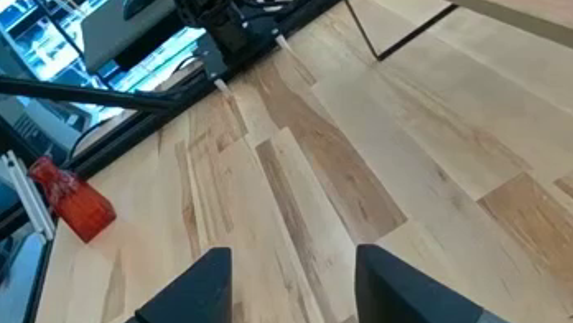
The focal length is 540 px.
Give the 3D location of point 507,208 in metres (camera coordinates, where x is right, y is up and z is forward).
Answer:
(0.145, -0.031, 0.362)

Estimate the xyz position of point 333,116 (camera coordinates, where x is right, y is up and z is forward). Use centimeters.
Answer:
(4.8, 4.7, 56.5)

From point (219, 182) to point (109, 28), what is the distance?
0.80 m

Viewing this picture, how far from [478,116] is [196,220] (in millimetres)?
291

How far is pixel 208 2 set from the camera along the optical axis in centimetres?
71.2

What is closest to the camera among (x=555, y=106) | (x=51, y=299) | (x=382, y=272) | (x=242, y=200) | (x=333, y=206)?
(x=382, y=272)

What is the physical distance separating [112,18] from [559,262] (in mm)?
1206

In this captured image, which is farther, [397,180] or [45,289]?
[45,289]

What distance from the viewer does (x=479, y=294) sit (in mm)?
327

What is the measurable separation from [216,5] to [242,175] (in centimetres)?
28.3

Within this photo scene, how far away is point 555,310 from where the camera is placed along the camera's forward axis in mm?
296

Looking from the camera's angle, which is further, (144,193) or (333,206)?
(144,193)

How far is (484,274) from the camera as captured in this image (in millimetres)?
334

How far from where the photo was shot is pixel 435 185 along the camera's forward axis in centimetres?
41.3

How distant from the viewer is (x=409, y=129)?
1.578ft

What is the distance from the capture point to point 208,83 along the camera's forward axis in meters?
0.79

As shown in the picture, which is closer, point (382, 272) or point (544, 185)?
point (382, 272)

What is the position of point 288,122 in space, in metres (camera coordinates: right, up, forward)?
(0.002, 0.043, 0.604)

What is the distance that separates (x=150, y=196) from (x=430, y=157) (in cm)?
36.2

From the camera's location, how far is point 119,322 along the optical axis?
498mm

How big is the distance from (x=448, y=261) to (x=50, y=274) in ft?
1.66

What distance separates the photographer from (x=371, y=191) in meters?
0.45

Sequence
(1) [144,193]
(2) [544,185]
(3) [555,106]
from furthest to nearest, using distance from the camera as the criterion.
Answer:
(1) [144,193] → (3) [555,106] → (2) [544,185]
